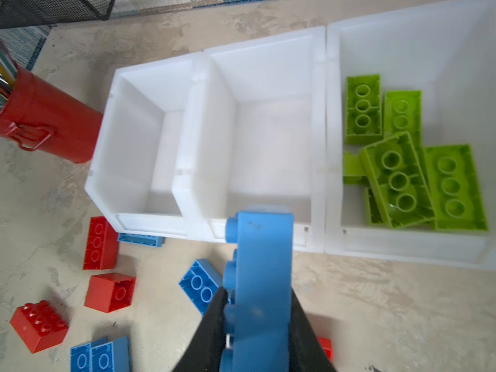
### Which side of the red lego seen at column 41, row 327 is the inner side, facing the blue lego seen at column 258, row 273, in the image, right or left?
Right.

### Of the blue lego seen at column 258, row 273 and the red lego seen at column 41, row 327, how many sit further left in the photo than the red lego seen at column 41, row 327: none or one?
None.

